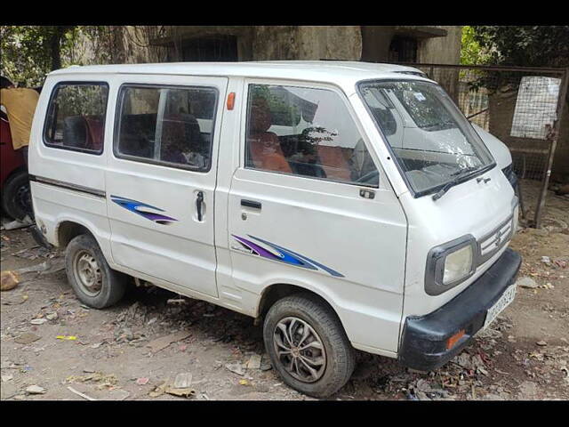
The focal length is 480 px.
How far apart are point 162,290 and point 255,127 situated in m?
2.40

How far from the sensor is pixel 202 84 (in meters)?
3.22

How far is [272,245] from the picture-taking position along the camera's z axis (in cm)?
290

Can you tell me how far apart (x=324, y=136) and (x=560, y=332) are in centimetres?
266

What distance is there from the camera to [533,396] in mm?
3143

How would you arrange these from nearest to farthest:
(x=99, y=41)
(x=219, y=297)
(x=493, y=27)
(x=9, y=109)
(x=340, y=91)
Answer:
(x=340, y=91) → (x=219, y=297) → (x=9, y=109) → (x=493, y=27) → (x=99, y=41)

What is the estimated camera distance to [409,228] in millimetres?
2430

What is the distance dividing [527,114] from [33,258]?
6324 millimetres

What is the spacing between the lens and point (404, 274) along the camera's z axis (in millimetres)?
2471

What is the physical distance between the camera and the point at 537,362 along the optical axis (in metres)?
3.49

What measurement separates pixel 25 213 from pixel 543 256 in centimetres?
670

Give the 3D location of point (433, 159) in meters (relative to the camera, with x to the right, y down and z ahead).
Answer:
(0.92, -0.33, 3.00)

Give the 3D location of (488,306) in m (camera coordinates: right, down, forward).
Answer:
(1.18, 0.54, 2.80)

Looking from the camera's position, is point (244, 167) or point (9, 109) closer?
point (244, 167)

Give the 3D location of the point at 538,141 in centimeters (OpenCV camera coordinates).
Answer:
(337, -95, 641)

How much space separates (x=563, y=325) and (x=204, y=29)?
7147 mm

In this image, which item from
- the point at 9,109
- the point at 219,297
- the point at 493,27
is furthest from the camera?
the point at 493,27

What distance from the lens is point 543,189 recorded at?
604cm

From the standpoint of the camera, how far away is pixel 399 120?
2.89m

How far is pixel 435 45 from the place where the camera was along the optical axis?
10.0 metres

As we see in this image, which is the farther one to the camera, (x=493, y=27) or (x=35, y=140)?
(x=493, y=27)

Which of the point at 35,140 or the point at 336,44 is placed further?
the point at 336,44

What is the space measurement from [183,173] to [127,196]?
60 centimetres
